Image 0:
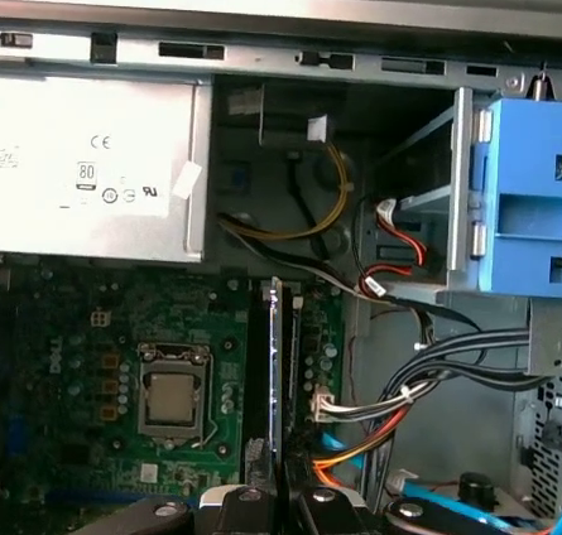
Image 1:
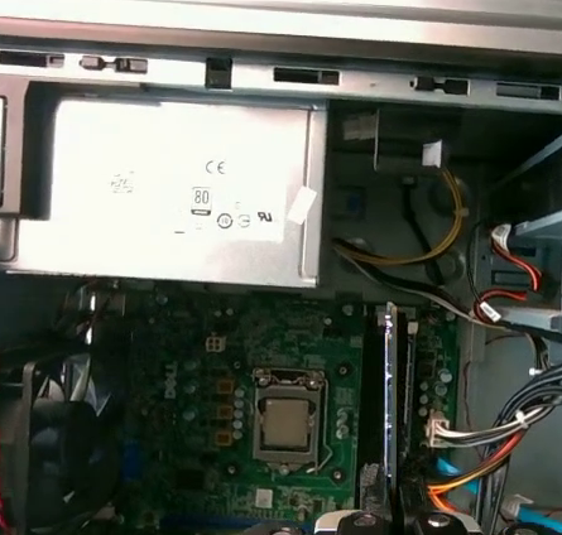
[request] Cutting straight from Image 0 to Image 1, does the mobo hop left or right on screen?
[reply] right
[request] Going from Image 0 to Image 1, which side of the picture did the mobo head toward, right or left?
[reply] right
